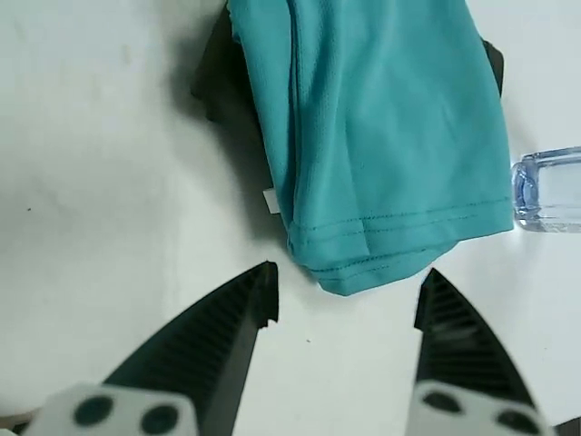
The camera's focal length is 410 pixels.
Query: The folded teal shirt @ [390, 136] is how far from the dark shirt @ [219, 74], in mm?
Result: 88 millimeters
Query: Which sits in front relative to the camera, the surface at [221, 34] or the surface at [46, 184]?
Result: The surface at [46, 184]
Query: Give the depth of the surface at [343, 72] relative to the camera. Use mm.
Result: 184 millimeters
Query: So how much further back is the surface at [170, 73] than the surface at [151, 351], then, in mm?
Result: 104 millimeters
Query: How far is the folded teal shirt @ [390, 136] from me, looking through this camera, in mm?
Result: 205 millimeters
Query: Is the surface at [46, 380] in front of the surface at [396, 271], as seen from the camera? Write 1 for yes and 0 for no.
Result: 1
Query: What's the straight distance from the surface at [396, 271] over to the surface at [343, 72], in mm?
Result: 103 millimeters
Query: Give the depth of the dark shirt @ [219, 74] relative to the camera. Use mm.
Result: 185 millimeters
